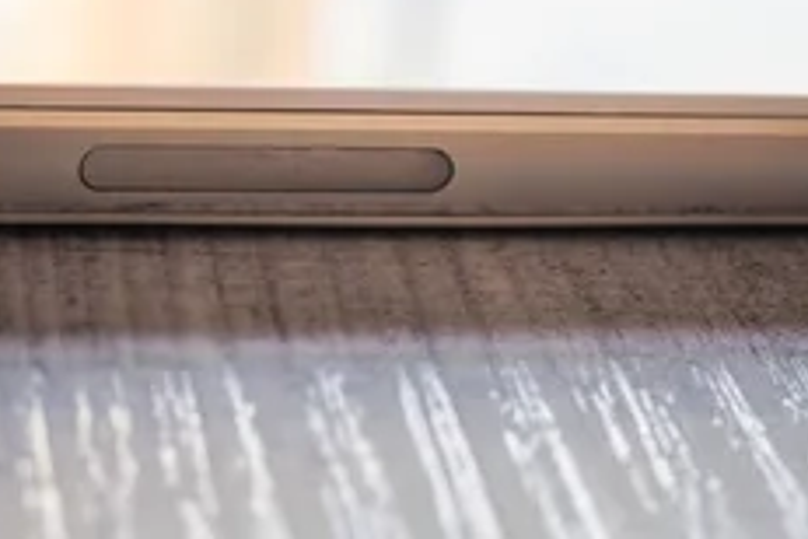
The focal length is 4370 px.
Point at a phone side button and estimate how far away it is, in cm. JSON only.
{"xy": [264, 169], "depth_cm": 25.8}
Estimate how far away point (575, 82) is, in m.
0.264
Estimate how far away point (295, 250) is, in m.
0.259
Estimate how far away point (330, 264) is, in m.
0.258
